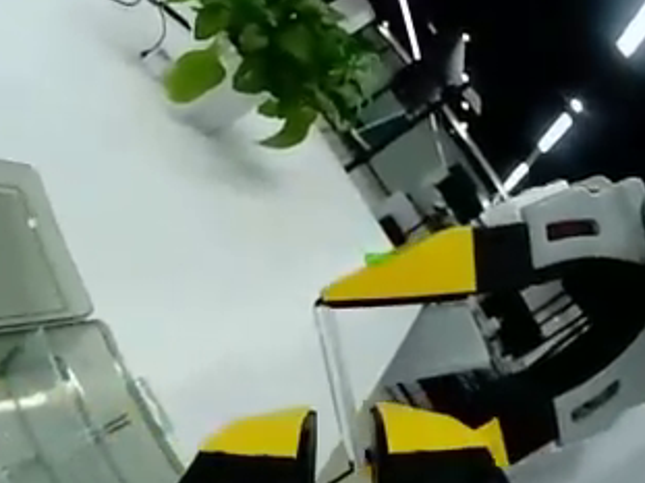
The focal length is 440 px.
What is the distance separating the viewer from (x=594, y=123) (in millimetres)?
3649

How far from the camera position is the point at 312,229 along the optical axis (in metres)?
0.899

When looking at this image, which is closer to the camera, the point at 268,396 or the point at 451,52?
the point at 268,396

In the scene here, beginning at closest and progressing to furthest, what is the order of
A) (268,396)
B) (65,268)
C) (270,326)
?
(65,268) < (268,396) < (270,326)

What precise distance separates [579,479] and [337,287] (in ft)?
8.022

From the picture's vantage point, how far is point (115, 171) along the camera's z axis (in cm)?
39.5

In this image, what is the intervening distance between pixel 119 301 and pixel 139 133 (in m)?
0.248

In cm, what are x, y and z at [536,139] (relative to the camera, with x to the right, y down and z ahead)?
(261.0, -122.0, 479.5)

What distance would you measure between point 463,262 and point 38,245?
244 mm

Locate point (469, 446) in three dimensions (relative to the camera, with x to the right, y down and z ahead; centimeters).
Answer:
(3.0, 4.4, 8.1)

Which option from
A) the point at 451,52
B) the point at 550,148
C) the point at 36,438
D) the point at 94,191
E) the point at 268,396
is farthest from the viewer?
the point at 550,148

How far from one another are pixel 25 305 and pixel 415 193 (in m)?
5.634

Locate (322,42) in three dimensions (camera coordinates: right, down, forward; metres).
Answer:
(-0.002, -0.280, 0.572)

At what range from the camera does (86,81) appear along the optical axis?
0.418 meters

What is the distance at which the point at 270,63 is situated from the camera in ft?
1.905

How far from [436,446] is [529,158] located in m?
5.750

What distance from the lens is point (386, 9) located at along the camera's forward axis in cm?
535.5

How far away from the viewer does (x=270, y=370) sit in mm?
448

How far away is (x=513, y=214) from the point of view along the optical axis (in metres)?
0.134

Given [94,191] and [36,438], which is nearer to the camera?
[36,438]

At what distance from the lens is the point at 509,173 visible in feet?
17.879

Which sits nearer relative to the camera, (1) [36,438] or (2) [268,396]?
(1) [36,438]

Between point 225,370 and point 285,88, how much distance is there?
15.90 inches
